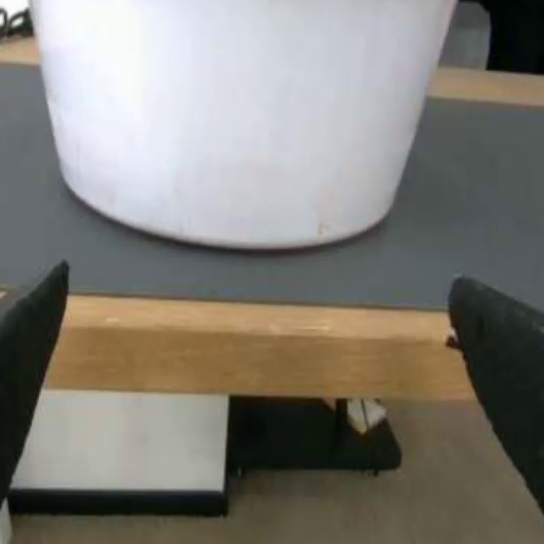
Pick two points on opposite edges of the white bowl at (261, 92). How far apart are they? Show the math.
Real size ≈ 17.9 cm
Endpoints: (43, 77), (422, 104)
Apparent size = √((422 - 43)² + (104 - 77)²) = 380 px
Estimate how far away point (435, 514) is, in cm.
114.7
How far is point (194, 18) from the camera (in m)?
0.182
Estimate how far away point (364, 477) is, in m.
1.220
